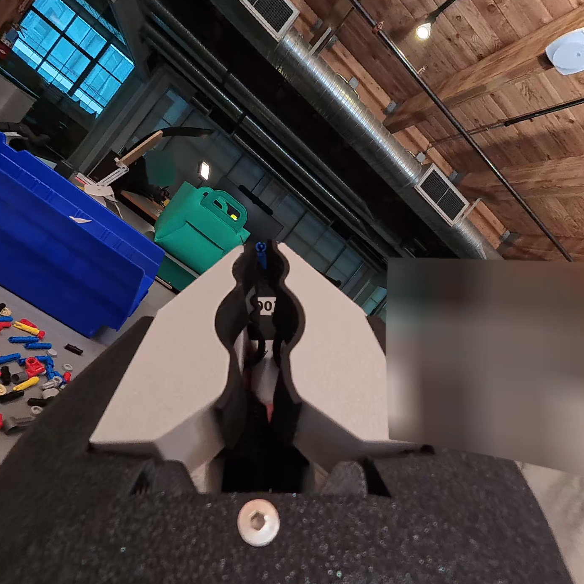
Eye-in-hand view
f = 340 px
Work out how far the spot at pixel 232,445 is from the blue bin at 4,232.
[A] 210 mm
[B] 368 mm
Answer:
B
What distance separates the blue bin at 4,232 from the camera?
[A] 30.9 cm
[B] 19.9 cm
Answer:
A
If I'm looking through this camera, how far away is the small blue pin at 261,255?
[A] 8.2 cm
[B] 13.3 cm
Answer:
B
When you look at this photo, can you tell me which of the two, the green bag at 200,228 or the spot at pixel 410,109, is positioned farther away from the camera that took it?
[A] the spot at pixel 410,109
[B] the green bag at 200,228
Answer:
A
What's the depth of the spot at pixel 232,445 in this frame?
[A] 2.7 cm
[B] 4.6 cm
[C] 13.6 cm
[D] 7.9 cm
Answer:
D
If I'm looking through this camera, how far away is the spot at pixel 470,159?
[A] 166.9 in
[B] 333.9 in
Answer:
A
